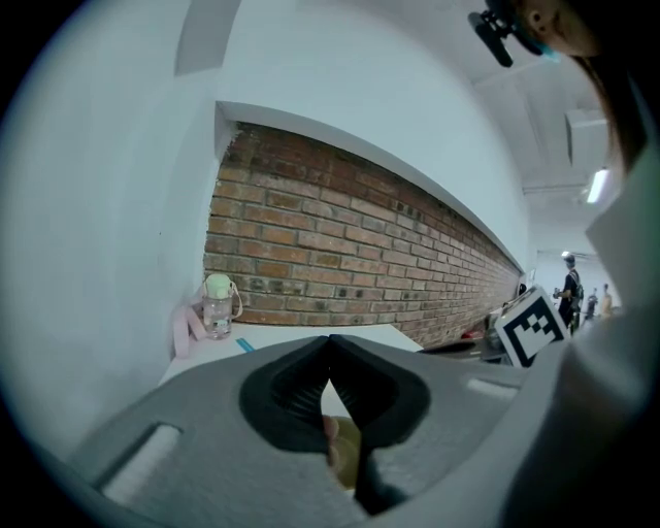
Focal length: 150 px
In this image, the depth of pixel <392, 204> is roughly 64.5cm.
Pixel <361, 239> sits 61.4cm from the camera.
The distance of pixel <292, 229> from pixel <237, 228> is about 18.0cm.
Comparing pixel <237, 228> with pixel <468, 318>, the nearer to the camera is pixel <237, 228>.
